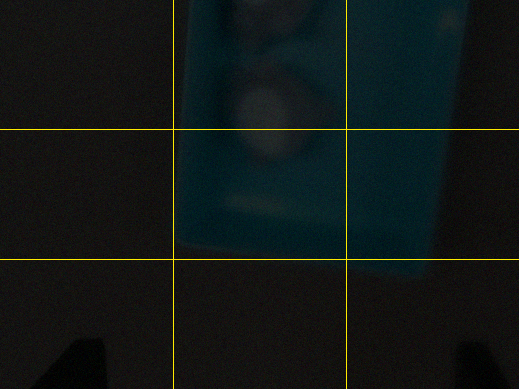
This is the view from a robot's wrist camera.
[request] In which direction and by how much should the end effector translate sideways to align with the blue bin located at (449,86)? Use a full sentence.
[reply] The sideways correction needed to align the end effector with the blue bin located at (449,86) is 12.5 cm right.
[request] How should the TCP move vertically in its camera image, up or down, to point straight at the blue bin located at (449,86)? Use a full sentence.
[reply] In the gripper's camera frame, the direction toward the blue bin located at (449,86) is up.
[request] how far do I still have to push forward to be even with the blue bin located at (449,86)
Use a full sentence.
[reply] The blue bin located at (449,86) lies ahead of the gripper tips, along the gripper axis, by 36.5 cm.
